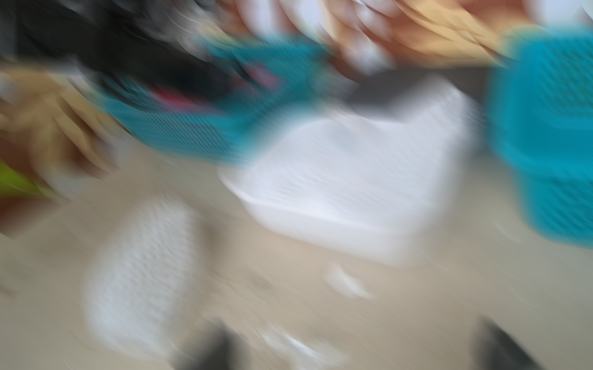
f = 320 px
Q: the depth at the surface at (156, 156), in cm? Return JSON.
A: {"result_cm": 64.3}
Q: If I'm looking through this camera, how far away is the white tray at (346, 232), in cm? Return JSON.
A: {"result_cm": 30.5}
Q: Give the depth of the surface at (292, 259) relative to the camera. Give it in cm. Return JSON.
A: {"result_cm": 35.9}
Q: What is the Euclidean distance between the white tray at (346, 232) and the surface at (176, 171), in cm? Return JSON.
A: {"result_cm": 37.0}
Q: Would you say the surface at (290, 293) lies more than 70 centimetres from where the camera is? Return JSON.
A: {"result": false}
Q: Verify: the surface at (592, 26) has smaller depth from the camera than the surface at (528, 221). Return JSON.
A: {"result": false}
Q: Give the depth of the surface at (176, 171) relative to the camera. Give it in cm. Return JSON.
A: {"result_cm": 58.0}
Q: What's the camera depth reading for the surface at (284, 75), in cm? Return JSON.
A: {"result_cm": 47.2}
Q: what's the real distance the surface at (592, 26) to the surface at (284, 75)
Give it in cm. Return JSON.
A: {"result_cm": 41.4}
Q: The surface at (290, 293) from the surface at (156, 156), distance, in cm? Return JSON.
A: {"result_cm": 42.4}
